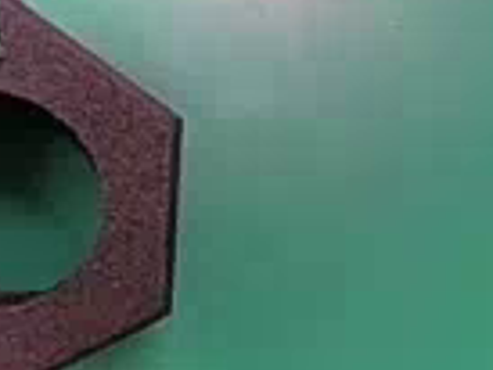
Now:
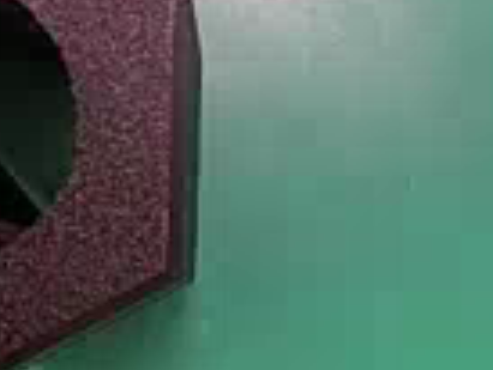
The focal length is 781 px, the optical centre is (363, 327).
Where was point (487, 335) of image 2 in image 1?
out of view
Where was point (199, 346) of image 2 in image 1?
out of view
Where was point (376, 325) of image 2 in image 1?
out of view
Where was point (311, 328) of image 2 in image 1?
out of view
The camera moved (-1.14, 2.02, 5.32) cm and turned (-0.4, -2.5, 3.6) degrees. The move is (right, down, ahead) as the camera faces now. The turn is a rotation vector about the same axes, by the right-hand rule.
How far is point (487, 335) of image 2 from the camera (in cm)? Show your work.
In image 1: out of view, so can't triangulate
Depth by eye: about 22.2 cm
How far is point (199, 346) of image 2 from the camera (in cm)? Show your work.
In image 1: out of view, so can't triangulate
Depth by eye: about 20.2 cm
